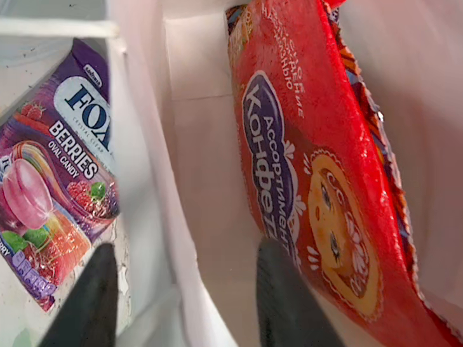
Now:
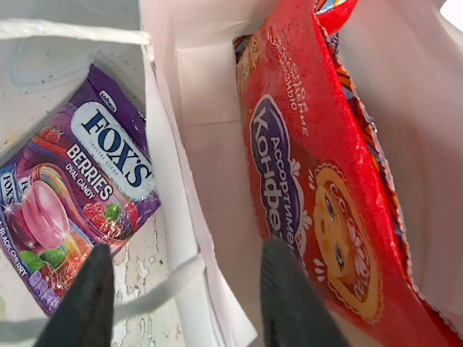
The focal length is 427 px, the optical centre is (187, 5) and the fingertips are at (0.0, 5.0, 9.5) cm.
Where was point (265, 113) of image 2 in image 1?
[258, 90]
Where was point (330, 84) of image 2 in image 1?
[332, 66]
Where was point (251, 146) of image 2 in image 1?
[243, 123]
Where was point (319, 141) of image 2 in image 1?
[316, 125]
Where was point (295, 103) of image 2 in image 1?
[291, 82]
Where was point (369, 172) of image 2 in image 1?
[374, 167]
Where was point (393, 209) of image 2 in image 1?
[399, 208]
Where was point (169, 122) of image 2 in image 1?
[142, 118]
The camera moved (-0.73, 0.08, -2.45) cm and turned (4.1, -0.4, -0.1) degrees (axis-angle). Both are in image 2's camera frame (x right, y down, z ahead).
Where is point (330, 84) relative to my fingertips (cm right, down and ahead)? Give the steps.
Same point in image 1: (332, 66)
Lens distortion: small, but non-square pixels can throw off triangulation
Depth by eye ~ 20.9 cm
Right of the camera ~ 7.0 cm
Down from the camera ~ 3.6 cm
Offset = (right, down, depth) - fingertips = (7.0, 3.6, 20.9) - (0.0, 5.0, 9.5) = (7.0, -1.4, 11.4) cm
Would closing now pinch that exact spot? no
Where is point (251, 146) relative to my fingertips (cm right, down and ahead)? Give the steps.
Same point in image 1: (243, 123)
Lens distortion: small, but non-square pixels can throw off triangulation
Depth by eye ~ 34.5 cm
Right of the camera ~ 5.2 cm
Down from the camera ~ 10.6 cm
Offset = (right, down, depth) - fingertips = (5.2, 10.6, 34.5) - (0.0, 5.0, 9.5) = (5.2, 5.6, 25.0) cm
Would closing now pinch that exact spot? no
